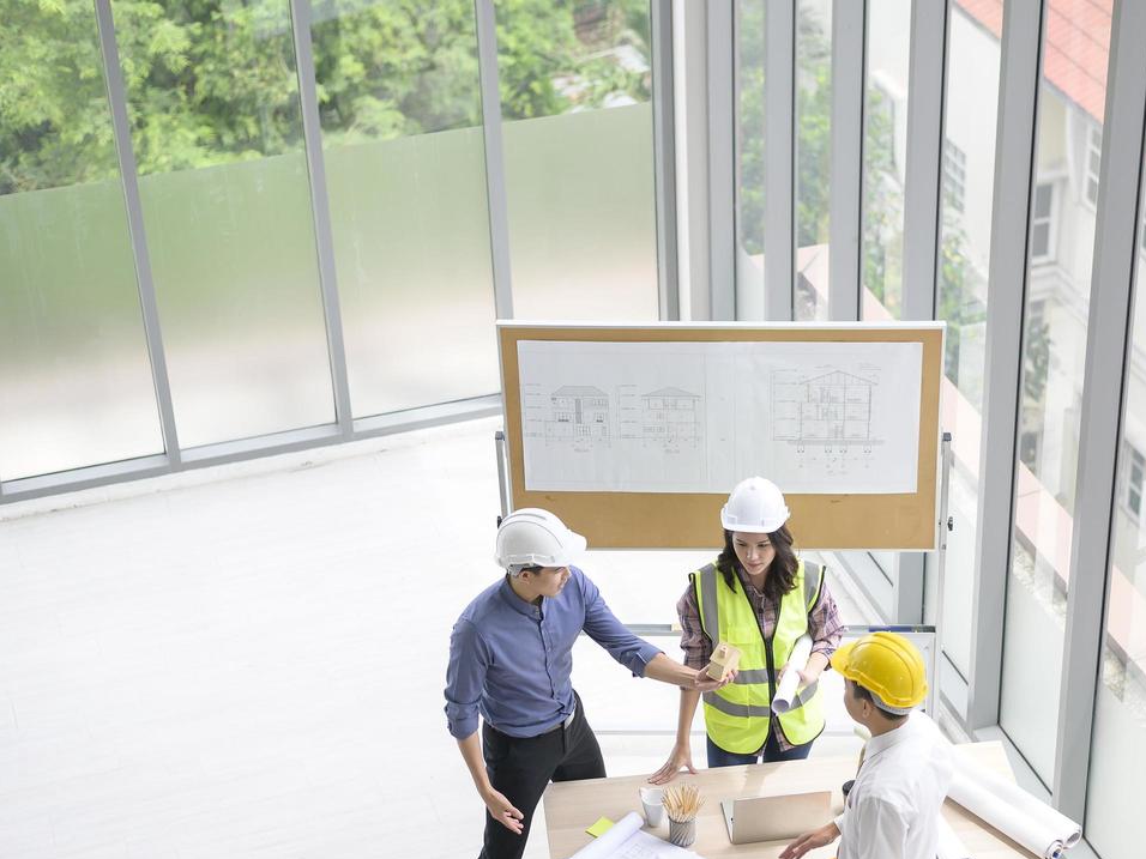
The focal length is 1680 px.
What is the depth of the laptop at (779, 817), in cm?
477.3
